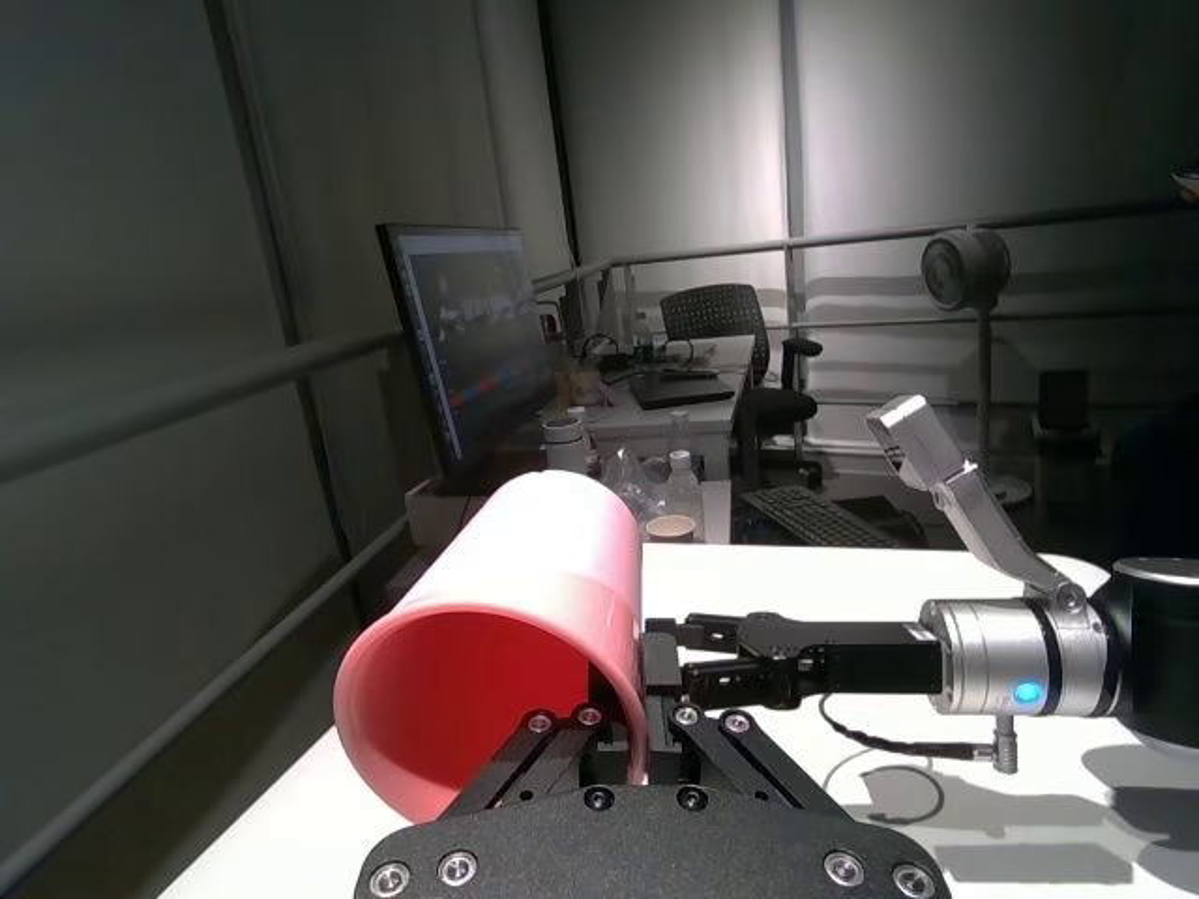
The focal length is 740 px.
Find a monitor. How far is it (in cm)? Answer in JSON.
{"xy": [459, 280], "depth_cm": 122.5}
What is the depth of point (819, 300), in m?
3.131
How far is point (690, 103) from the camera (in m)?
3.012
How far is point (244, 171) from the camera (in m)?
1.272
